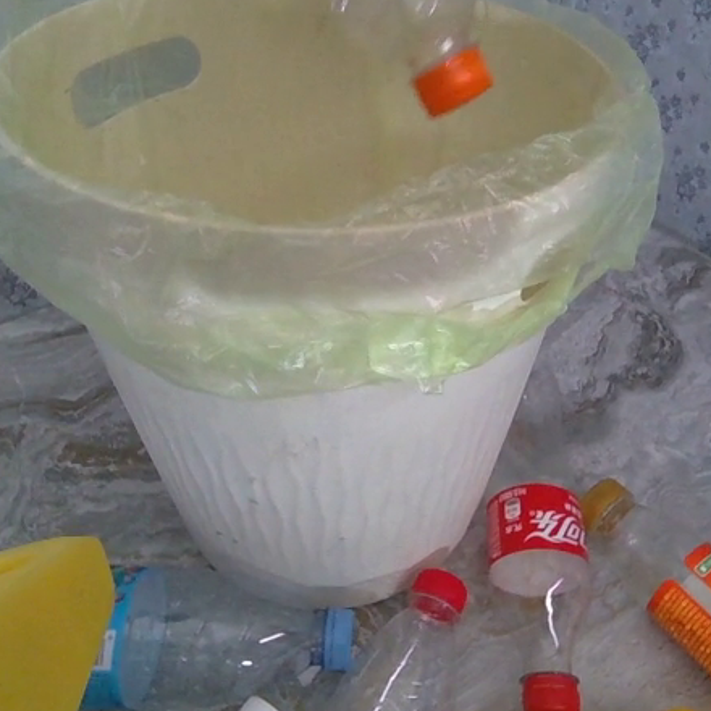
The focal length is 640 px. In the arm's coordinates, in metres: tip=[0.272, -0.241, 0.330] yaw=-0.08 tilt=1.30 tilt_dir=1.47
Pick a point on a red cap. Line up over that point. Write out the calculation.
Red cap: at (438, 592)
Going straight down, the gripper lands: below the image
Offset right in the image ≈ 0.026 m
Offset up in the image ≈ 0.129 m
Image right, in the arm's axes = (cos(yaw), sin(yaw)) = (cos(-0.08), sin(-0.08)) = (0.997, -0.080)
Image up, in the arm's axes = (-sin(yaw), cos(yaw)) = (0.080, 0.997)
Move = offset right × image right + offset up × image up = 0.026 × (0.997, -0.080) + 0.129 × (0.080, 0.997) = (0.036, 0.127) m
Target = tip + move = (0.272, -0.241) + (0.036, 0.127) = (0.308, -0.114) m
Length of the move = √(0.036² + 0.127²) = 0.132 m
Lined up to begin with (within 0.02 m)? 0.132 ≥ 0.02, so no
